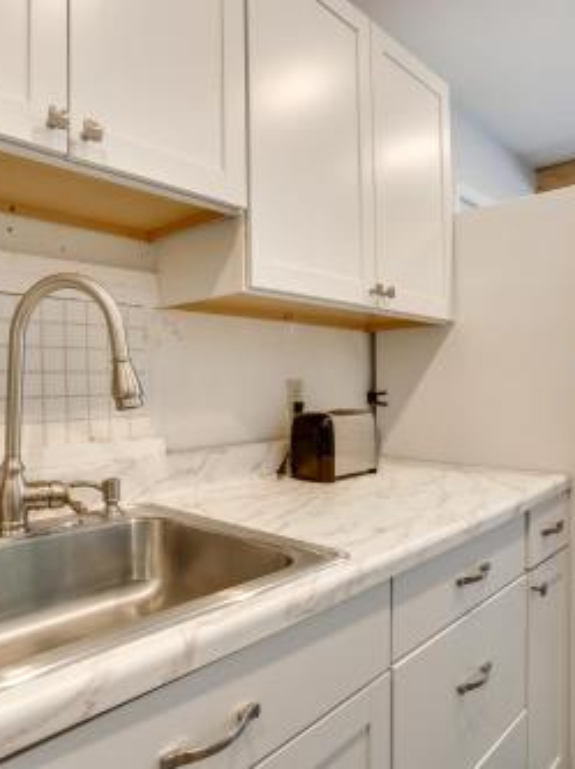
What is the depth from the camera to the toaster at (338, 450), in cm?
165.4
